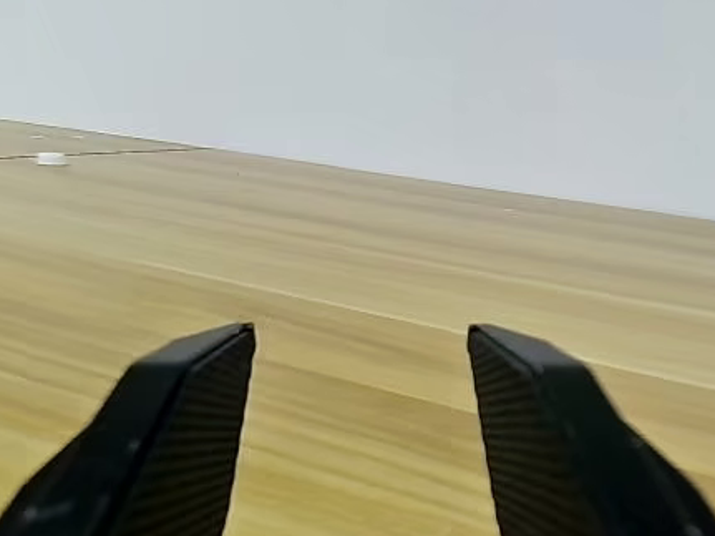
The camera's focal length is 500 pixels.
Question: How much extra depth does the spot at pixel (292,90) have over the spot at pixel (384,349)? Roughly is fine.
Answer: The depth offset of the spot at pixel (292,90) relative to the spot at pixel (384,349) is 36 centimetres.

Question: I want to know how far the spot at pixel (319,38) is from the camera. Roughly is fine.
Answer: In this image, the depth of the spot at pixel (319,38) is roughly 58 centimetres.

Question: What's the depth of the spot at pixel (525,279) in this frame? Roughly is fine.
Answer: The depth at the spot at pixel (525,279) is 35 centimetres.

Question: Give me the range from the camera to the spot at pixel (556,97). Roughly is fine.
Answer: The depth at the spot at pixel (556,97) is 54 centimetres.

